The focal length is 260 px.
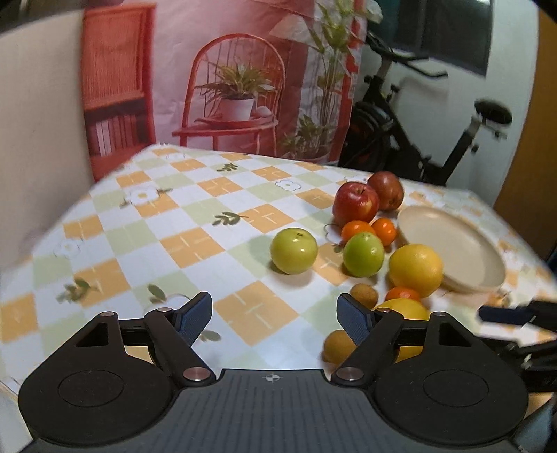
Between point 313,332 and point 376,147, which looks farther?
point 376,147

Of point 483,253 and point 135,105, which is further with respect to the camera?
point 135,105

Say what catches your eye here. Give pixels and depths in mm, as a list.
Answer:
- green apple (293,250): 245 mm
- table (195,244): 288 mm
- exercise bike (458,155): 974 mm

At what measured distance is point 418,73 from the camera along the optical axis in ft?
3.641

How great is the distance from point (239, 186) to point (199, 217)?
0.111 meters

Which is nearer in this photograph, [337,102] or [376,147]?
[337,102]

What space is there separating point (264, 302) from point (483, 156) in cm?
153.7

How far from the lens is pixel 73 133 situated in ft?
2.348

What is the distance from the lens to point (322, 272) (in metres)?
0.276

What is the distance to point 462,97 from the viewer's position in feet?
3.346

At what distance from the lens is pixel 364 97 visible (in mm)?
1254

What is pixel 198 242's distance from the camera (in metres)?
0.292

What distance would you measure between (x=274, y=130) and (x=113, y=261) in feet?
3.025

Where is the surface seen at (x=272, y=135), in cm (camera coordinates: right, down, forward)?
(-0.3, -41.7, 103.2)

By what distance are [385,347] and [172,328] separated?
0.239ft

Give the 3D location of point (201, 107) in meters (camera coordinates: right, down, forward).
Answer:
(-0.236, -0.421, 0.765)

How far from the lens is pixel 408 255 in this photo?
240 millimetres

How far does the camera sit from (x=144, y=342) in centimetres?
8.4
